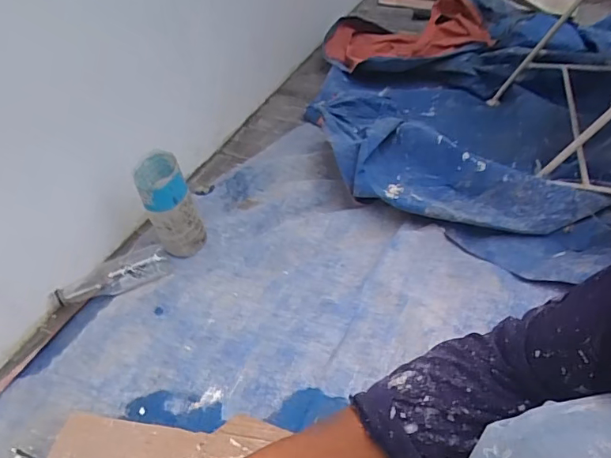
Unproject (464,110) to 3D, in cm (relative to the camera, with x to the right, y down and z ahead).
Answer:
(38.7, -28.4, 118.9)

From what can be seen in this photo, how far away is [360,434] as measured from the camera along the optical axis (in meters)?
0.380

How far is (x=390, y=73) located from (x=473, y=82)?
0.210 metres

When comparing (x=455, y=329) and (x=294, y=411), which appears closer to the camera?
(x=294, y=411)

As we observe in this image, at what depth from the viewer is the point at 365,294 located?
79.6 cm

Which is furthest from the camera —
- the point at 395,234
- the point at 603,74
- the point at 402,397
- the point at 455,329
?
the point at 603,74

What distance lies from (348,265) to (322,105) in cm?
36.6

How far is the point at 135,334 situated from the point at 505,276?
614 millimetres

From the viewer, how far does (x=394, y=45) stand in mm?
1382

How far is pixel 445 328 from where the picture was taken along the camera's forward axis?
731mm

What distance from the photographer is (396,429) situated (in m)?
0.365

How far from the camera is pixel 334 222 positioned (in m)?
0.920

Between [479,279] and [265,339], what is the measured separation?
1.224ft

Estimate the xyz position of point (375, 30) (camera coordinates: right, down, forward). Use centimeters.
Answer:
(22.0, -59.8, 154.3)

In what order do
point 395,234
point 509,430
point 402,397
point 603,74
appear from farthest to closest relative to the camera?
1. point 603,74
2. point 395,234
3. point 402,397
4. point 509,430

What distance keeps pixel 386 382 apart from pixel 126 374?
0.481 metres

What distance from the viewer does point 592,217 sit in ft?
2.693

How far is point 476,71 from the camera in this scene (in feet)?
4.068

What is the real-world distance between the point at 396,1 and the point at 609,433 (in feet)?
5.654

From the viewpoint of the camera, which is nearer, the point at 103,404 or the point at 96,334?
the point at 103,404

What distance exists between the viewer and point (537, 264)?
809mm

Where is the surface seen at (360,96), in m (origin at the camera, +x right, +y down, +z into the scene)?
(0.121, -0.276, 1.061)

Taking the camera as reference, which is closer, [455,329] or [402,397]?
[402,397]
